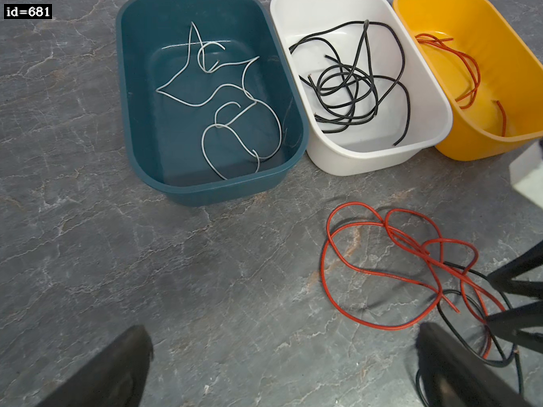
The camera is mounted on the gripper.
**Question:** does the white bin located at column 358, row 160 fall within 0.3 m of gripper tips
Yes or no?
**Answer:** yes

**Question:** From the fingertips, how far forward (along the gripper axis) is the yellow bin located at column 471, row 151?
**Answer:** The along-axis distance from the fingertips to the yellow bin located at column 471, row 151 works out to 0.239 m.

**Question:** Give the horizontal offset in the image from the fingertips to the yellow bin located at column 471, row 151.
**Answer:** Lining my fingers up with the yellow bin located at column 471, row 151 takes a sideways move of 0.232 m to the right.

